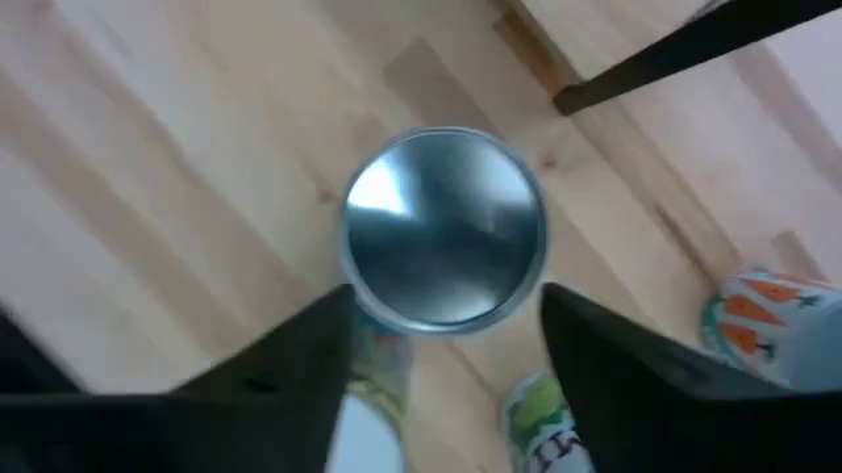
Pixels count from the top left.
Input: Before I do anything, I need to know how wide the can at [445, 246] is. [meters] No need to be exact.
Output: 0.07 m
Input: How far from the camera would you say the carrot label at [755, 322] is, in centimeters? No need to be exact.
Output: 19 cm
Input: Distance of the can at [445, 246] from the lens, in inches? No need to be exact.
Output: 6 in
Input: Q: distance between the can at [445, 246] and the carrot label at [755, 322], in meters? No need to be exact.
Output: 0.16 m
